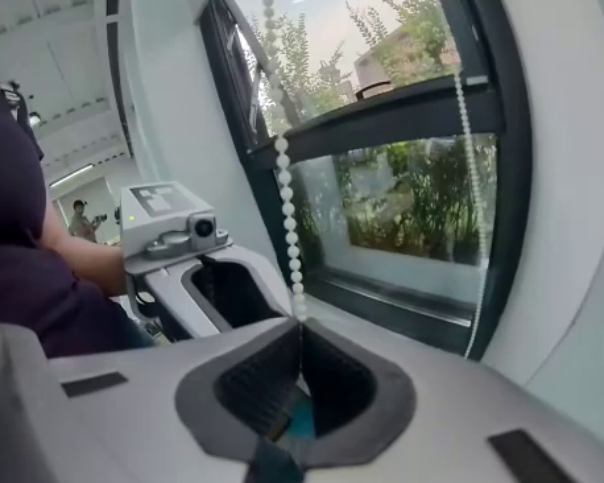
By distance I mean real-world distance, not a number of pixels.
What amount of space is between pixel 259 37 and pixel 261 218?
2.355ft

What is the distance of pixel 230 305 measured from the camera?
17.8cm

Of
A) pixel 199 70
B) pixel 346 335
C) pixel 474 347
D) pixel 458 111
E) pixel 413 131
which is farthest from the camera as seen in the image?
pixel 199 70

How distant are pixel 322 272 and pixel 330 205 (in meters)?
0.340

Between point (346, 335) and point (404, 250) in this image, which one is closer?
point (346, 335)

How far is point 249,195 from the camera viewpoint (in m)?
0.742

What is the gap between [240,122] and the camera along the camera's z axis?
2.007ft

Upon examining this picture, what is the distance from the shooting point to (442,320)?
0.540m

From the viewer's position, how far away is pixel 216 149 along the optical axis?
2.043 ft

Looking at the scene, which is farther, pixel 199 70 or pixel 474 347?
pixel 199 70

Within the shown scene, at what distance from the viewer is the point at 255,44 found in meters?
0.541

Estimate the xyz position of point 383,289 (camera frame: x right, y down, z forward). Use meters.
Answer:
(0.314, 0.192, 0.740)

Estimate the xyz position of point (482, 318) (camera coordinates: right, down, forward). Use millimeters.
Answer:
(489, 224, 420)

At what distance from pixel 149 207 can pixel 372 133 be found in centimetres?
39.1

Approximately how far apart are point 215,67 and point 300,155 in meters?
0.481

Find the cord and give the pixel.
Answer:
[284, 186]

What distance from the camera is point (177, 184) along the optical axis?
0.195 metres

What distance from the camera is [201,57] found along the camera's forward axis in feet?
1.614
